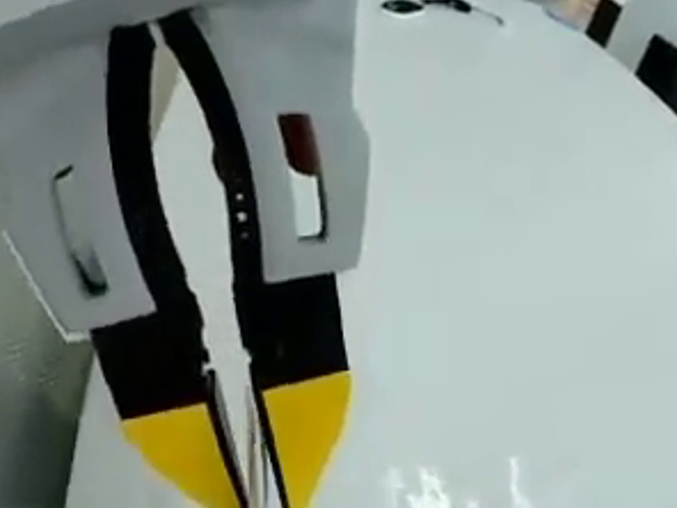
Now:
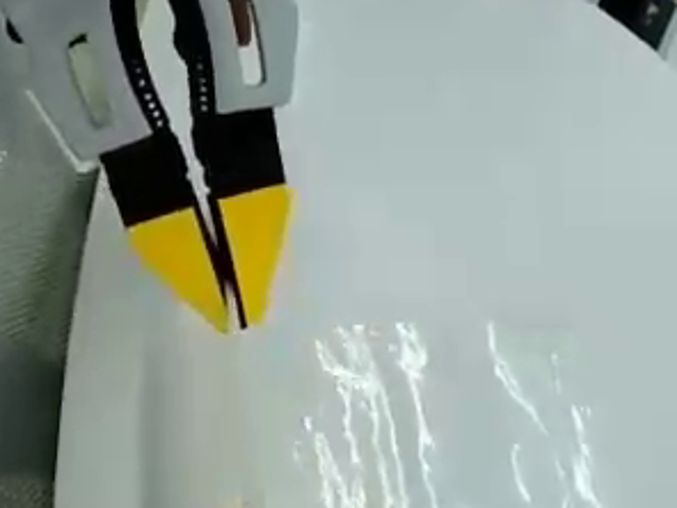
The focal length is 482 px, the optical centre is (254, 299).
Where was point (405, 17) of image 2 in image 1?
[451, 84]
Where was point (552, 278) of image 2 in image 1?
[574, 400]
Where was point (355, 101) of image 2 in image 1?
[395, 183]
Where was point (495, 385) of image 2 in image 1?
out of view
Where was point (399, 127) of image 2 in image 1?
[438, 217]
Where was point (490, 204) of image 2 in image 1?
[522, 314]
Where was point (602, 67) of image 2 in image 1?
[640, 150]
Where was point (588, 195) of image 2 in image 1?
[619, 303]
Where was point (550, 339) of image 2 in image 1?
[563, 469]
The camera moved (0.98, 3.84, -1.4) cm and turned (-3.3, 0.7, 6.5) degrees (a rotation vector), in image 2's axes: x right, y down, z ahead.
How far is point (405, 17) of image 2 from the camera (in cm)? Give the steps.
Same point in image 1: (451, 84)
Lens distortion: too large to triangulate
Depth by eye ≈ 49.6 cm
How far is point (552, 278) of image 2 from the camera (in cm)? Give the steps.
Same point in image 1: (574, 400)
Lens distortion: too large to triangulate
Depth by eye ≈ 26.1 cm
